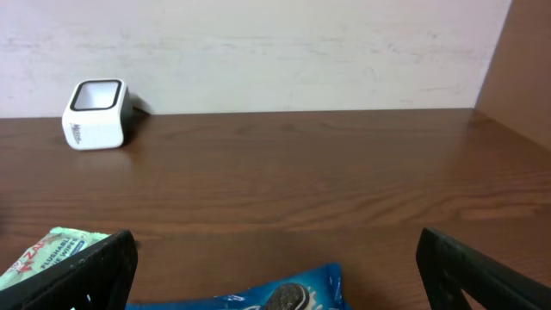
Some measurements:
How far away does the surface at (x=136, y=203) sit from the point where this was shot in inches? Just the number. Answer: 14.2
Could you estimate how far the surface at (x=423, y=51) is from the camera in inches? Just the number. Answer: 23.2
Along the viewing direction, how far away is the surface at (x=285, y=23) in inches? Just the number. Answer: 21.1
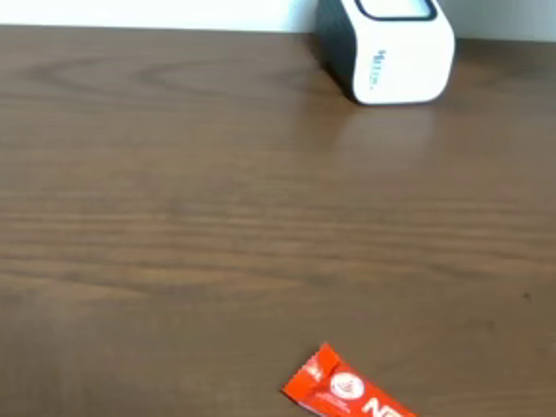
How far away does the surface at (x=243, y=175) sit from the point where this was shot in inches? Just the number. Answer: 16.5
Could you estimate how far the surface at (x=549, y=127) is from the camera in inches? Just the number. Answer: 21.3
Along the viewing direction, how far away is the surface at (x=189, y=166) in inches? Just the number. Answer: 16.4
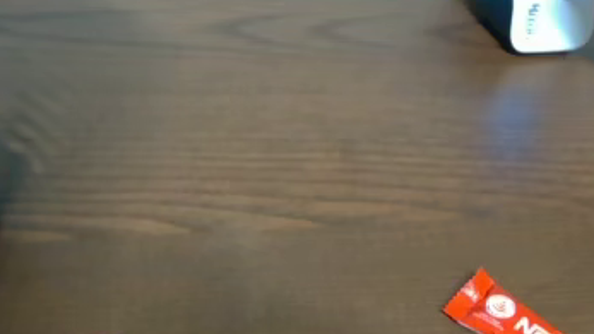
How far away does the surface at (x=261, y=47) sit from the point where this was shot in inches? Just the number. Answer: 19.4
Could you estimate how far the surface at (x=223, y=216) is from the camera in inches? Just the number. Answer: 13.2
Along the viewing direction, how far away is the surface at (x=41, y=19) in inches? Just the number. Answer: 20.7
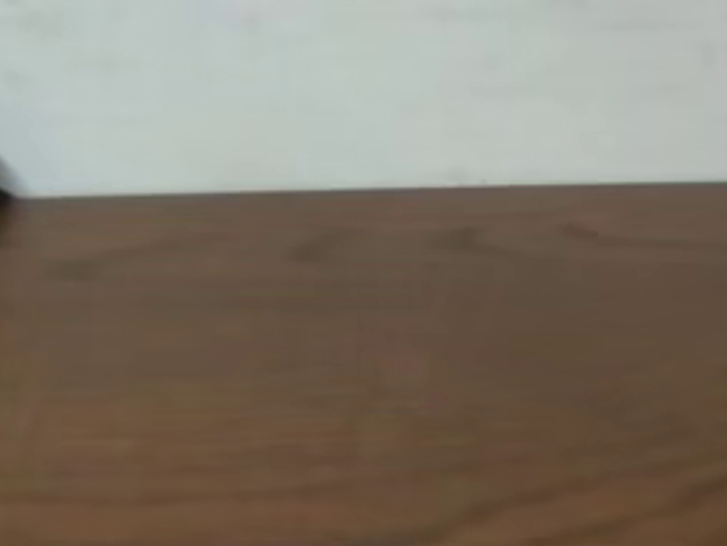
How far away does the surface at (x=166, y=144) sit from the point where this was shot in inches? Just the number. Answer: 23.8
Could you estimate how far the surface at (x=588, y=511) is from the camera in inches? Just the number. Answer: 13.5
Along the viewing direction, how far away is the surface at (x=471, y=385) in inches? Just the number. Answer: 16.6
